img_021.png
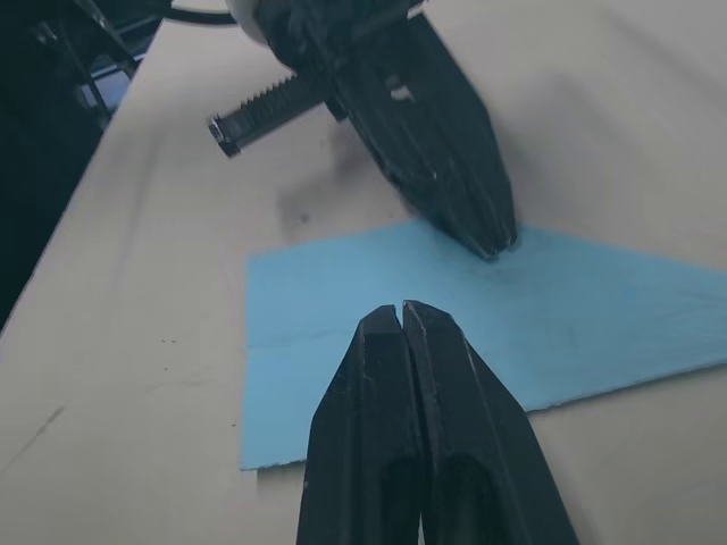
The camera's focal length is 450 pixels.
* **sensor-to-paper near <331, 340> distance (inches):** 5
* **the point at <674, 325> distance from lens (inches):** 4
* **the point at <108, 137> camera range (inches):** 10
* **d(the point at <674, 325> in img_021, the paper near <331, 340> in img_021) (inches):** 3
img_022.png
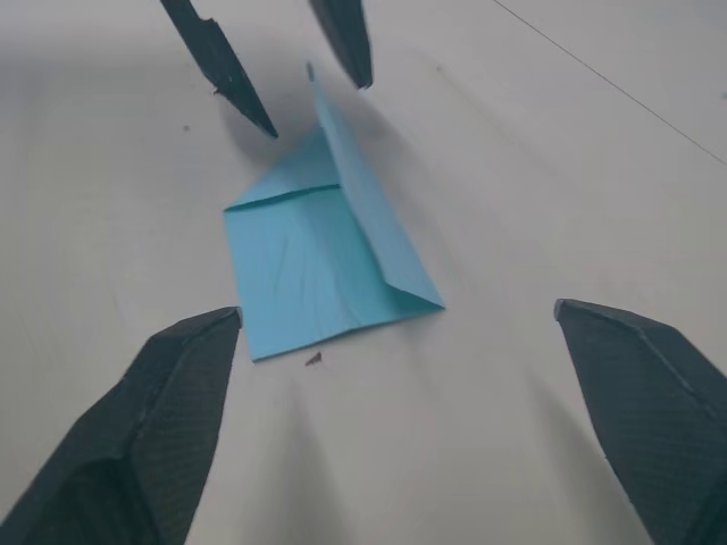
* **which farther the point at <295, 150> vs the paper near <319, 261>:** point at <295, 150>
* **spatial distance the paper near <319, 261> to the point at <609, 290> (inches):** 4
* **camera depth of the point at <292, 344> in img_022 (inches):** 6
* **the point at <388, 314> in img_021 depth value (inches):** 3
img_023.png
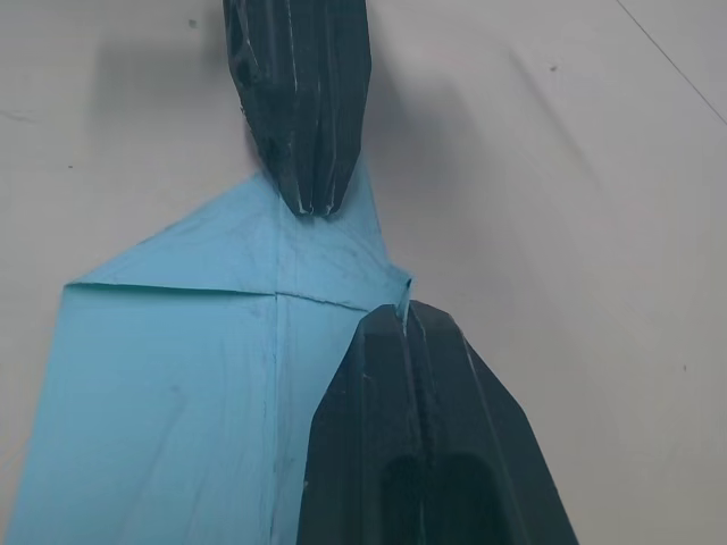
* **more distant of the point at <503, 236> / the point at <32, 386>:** point at <503, 236>
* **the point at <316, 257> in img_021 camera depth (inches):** 6
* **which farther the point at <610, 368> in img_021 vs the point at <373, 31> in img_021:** point at <373, 31> in img_021
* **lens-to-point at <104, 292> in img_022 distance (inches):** 6
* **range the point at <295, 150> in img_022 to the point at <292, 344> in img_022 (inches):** 4
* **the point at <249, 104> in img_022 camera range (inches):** 7
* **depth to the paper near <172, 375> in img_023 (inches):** 4
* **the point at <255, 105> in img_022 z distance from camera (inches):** 7
